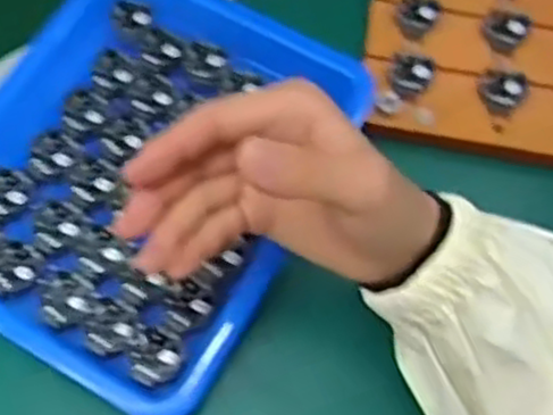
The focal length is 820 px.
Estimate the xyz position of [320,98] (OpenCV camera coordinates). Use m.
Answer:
(0.017, -0.044, 0.329)

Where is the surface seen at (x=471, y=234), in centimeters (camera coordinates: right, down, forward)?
(7.9, 1.1, 34.5)

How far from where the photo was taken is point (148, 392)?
14.99 inches

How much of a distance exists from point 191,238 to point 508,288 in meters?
0.131

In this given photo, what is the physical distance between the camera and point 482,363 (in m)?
0.353

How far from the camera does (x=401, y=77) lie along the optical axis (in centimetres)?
45.5

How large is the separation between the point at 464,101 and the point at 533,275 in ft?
0.449

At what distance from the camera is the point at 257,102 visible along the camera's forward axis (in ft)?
1.048

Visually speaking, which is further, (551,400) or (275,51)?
(275,51)

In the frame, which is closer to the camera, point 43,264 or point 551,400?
point 551,400

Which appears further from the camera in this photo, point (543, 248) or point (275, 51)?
point (275, 51)

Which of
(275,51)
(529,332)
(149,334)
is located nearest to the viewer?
(529,332)

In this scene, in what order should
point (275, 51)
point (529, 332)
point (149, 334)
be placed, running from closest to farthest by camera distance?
point (529, 332) → point (149, 334) → point (275, 51)

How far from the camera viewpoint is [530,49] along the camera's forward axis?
0.498m

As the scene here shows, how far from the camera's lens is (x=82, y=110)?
43.4cm

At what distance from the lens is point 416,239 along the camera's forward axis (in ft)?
1.104

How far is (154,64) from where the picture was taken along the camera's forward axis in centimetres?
45.0

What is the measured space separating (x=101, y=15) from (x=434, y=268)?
9.36 inches

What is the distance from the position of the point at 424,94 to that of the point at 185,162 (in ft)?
0.606

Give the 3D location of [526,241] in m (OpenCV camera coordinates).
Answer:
(0.104, 0.014, 0.355)

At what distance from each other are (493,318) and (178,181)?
14.1 cm

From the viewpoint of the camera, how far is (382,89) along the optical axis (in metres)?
0.445

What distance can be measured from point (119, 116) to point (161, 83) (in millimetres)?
31
